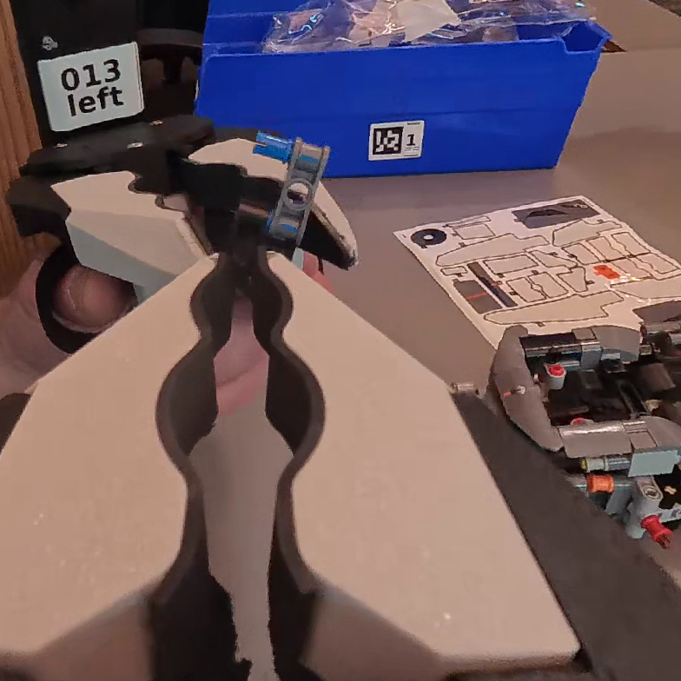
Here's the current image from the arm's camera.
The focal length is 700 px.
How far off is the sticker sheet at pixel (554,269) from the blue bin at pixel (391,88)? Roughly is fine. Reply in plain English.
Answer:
Best guess: 17 cm.
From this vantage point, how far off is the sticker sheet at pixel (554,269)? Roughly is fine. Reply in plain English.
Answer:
47 cm or so.
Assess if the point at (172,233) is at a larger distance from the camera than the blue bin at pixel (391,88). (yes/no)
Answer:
No.
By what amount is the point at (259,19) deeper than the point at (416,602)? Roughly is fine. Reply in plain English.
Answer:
Just about 57 cm.
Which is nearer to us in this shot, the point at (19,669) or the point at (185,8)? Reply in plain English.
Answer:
The point at (19,669) is the nearer one.
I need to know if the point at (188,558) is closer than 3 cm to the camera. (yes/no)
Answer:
No.
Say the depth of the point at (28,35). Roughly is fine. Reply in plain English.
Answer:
Somewhere near 24 cm.
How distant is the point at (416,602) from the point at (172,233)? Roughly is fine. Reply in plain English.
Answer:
I get 12 cm.
